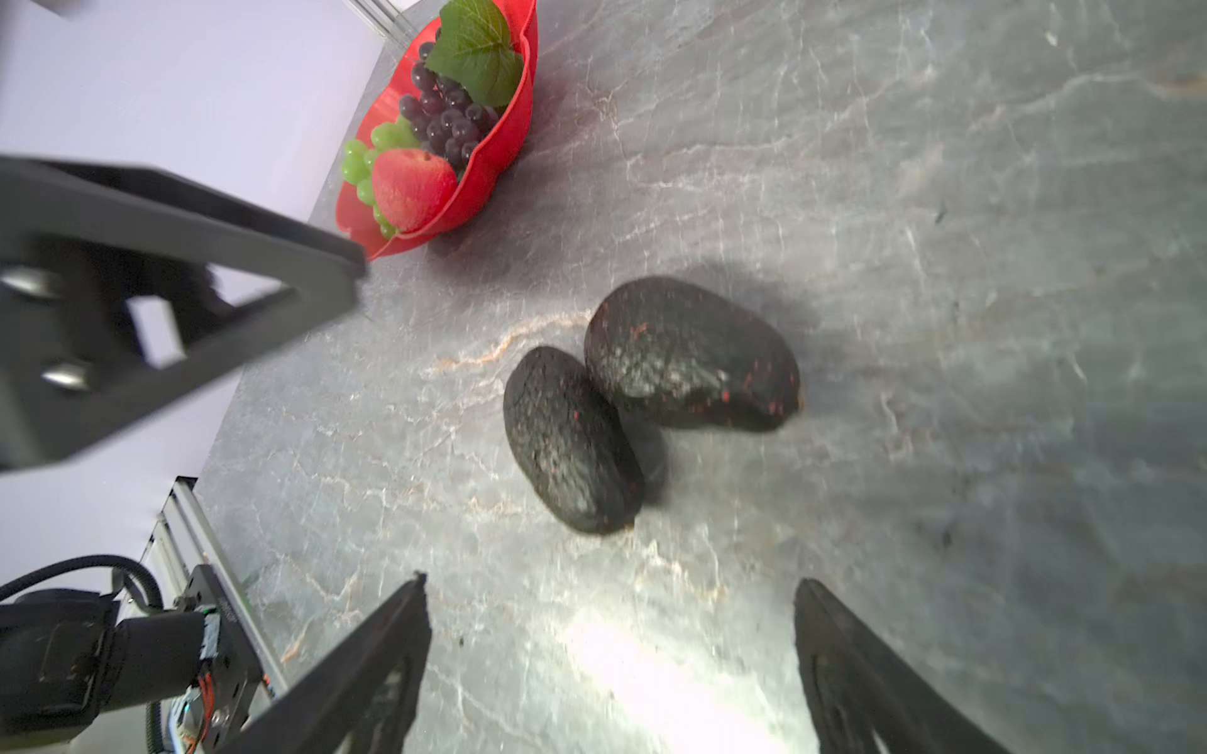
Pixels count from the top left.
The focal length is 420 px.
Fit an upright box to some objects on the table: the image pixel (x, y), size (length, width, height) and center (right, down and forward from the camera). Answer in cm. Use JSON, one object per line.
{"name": "dark avocado", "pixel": [667, 351], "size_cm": [7.8, 5.0, 5.5], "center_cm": [4.0, -0.3, 17.3]}

